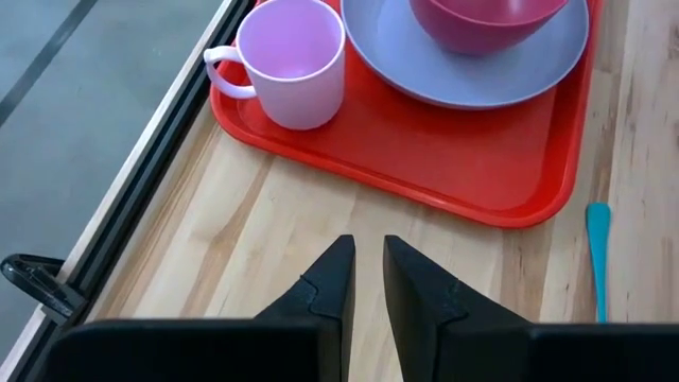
Compare the depth of the surface at (555,289) and the surface at (109,45); which is closer to the camera?
Answer:
When the surface at (555,289) and the surface at (109,45) are compared by distance to the camera, the closer is the surface at (555,289).
I'd like the distance from the camera to the surface at (451,233).
Answer:
Looking through the camera, the surface at (451,233) is about 30.8 centimeters away.
Compute the norm of the vector from the surface at (451,233) to the surface at (42,37).
Answer:
Going straight from the surface at (451,233) to the surface at (42,37) covers 199.6 centimeters.
